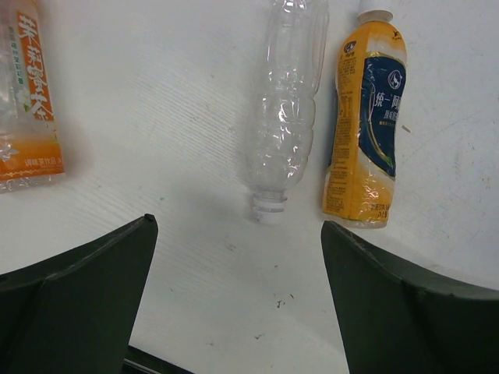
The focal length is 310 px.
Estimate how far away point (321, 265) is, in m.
0.334
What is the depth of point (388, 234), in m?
0.344
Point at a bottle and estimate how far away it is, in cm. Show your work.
Location: (279, 135)
Endpoints: (254, 106), (314, 114)
Span in pixels = √((314 - 254)² + (114 - 106)²) = 61 px
Real span ≈ 5.9 cm
Distance from the camera = focal length × real span / span in pixels = 310 × 5.9 / 61 = 30.0 cm
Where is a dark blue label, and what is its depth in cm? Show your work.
Location: (383, 81)
Endpoints: (375, 163), (386, 56)
Span in pixels = √((386 - 375)² + (163 - 56)²) = 108 px
Real span ≈ 9.5 cm
Distance from the camera = focal length × real span / span in pixels = 310 × 9.5 / 108 = 27.3 cm
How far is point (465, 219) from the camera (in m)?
0.358
